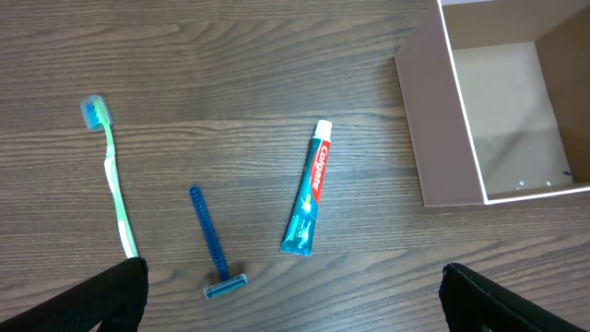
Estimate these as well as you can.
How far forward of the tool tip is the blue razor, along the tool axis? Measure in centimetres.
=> ~14.6 cm.
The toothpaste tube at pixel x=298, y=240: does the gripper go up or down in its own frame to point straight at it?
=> Down.
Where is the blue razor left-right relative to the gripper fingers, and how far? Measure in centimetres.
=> Left 6.5 cm.
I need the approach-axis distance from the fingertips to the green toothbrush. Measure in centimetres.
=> ~24.5 cm.
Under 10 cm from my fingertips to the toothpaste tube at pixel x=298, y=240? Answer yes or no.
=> No.
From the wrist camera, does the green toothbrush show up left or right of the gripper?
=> Left.
